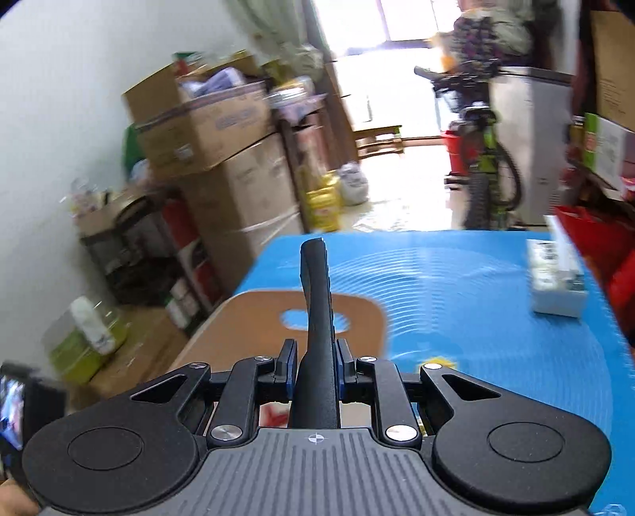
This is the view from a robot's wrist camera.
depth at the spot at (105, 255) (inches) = 40.5
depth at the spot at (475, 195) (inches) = 25.1
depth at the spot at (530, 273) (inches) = 14.6
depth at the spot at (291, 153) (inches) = 49.4
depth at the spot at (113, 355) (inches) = 32.3
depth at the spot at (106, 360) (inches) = 31.2
